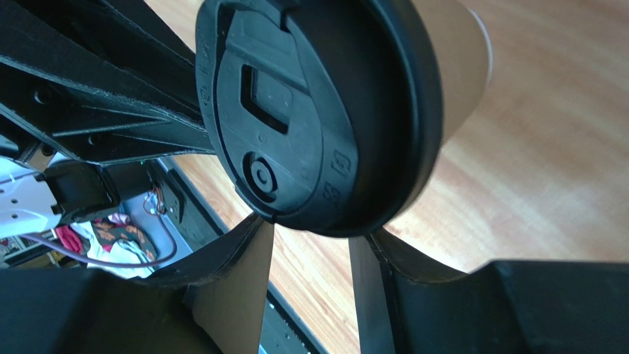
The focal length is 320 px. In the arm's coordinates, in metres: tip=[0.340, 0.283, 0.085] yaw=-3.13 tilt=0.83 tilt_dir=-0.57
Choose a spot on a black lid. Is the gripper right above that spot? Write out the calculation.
Black lid: pixel (320, 87)
Spot straight below the gripper: (387, 165)
Offset right in the image ≈ 0.042 m (as if seen from straight overhead; perspective puts the point's pixel left of the landing spot)
Offset up in the image ≈ 0.069 m
Image right, in the arm's axes = (cos(yaw), sin(yaw)) = (cos(-3.13), sin(-3.13)) = (-1.000, -0.012)
Image up, in the arm's axes = (-sin(yaw), cos(yaw)) = (0.012, -1.000)
Move = offset right * image right + offset up * image up = 0.042 * (-1.000, -0.012) + 0.069 * (0.012, -1.000) = (-0.041, -0.070) m
Goal = tip + move = (0.340, 0.283) + (-0.041, -0.070) = (0.299, 0.213) m
Distance to move = sqrt((-0.041)^2 + (-0.070)^2) = 0.081 m
Lined up (within 0.02 m)? 0.081 >= 0.02, so no
